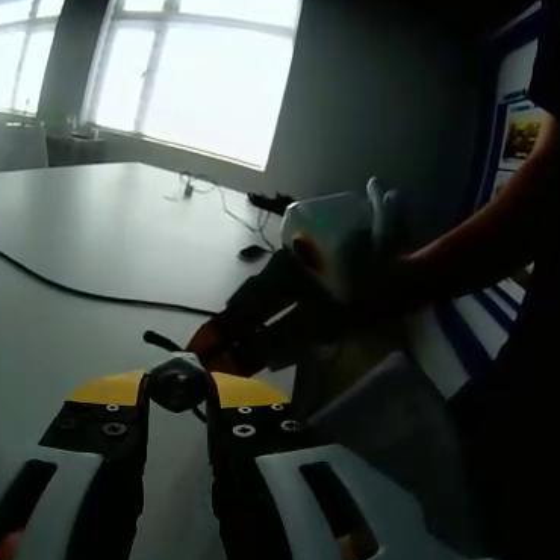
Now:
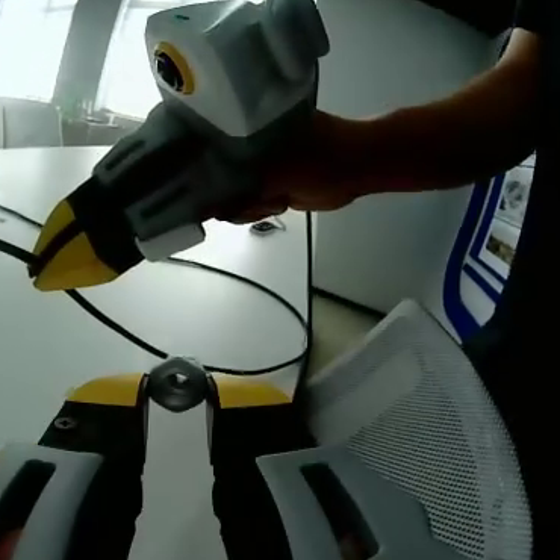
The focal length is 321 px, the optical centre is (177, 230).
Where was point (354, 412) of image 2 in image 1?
hidden
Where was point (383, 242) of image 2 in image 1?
hidden
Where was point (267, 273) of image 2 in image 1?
hidden
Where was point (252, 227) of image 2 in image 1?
[240, 253]
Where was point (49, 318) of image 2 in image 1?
[41, 375]
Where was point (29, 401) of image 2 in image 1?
hidden
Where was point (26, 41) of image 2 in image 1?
[10, 55]
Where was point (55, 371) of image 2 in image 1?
hidden
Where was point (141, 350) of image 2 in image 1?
hidden
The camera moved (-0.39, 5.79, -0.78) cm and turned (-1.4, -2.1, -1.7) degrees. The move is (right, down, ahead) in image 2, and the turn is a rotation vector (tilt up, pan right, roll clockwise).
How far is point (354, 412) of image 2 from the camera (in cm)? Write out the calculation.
Match in image 1: hidden, so can't triangulate
Depth by eye: about 25.4 cm
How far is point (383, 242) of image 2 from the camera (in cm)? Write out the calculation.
Match in image 1: hidden, so can't triangulate
Depth by eye: about 202.4 cm
